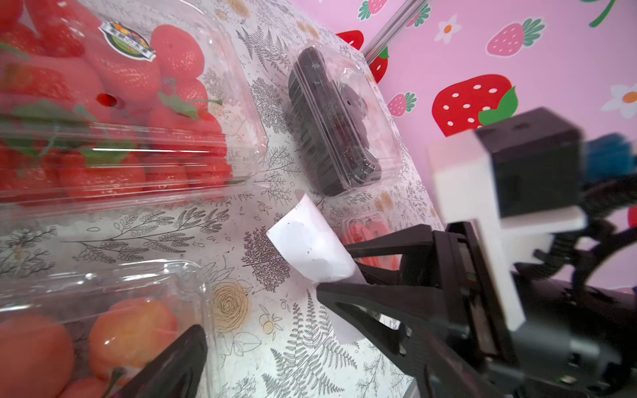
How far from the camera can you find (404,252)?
0.547ft

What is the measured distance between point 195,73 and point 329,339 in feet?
0.900

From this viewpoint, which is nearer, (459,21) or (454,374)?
(454,374)

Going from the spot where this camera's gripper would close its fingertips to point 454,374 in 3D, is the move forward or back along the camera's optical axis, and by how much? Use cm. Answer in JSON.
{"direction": "back", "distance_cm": 2.9}

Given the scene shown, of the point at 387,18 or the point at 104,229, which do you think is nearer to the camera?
the point at 104,229

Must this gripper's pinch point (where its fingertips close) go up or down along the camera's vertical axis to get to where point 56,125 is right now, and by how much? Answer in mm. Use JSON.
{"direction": "up", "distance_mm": 90}

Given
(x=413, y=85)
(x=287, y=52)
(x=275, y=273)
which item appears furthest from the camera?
(x=413, y=85)

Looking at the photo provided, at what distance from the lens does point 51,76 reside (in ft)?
0.389

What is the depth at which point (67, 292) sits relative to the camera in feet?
0.439

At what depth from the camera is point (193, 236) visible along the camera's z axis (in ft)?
0.624

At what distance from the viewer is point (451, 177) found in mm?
91

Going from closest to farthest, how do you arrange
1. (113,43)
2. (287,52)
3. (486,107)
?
(113,43)
(287,52)
(486,107)

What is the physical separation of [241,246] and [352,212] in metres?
0.190

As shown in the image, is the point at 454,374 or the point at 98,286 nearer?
the point at 454,374

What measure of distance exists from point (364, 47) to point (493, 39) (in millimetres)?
350

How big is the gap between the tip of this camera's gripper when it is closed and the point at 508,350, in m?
0.100

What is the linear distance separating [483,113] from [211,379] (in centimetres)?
72.1

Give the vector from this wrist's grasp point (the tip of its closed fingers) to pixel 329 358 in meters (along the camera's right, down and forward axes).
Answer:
(0.019, 0.098, 0.136)

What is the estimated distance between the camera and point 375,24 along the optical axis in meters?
0.674

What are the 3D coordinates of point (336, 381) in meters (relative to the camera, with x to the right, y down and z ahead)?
(0.027, 0.168, 0.228)

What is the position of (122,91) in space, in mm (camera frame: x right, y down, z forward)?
(-121, -69, 143)

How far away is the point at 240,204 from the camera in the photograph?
0.230 metres

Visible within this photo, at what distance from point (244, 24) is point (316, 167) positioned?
0.249 meters

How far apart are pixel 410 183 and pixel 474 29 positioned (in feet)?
1.314

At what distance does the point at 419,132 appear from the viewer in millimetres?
665

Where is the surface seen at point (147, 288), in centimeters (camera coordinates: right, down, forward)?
(-11.6, 5.5, 15.8)

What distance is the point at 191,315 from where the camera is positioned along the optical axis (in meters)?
0.168
